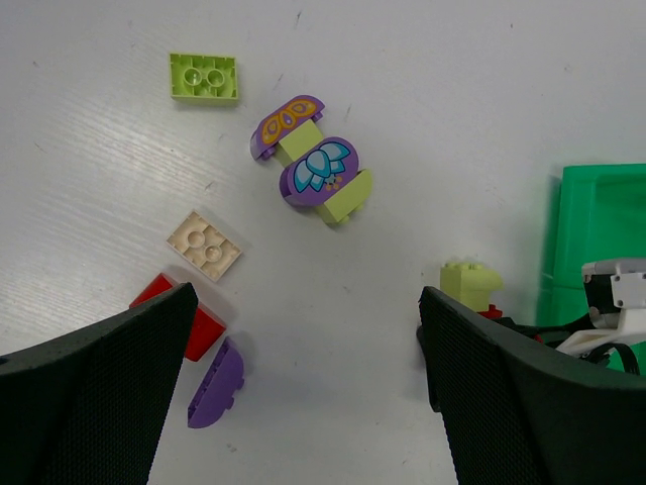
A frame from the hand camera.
To centre the cream brick at 205,246 by extending the frame, which side should I extend, left or right? left
If the photo is revealed on screen with an upward wipe, which of the flat green brick at 205,77 or the loose red brick at 202,323 shows up first? the loose red brick
If you slide a card upward over the picture from the bottom, which of the loose red brick at 202,323 or the flat green brick at 205,77 disappears sooner? the loose red brick
Would the cream brick at 205,246 be on the right or left hand side of a person looking over the camera's shoulder? left
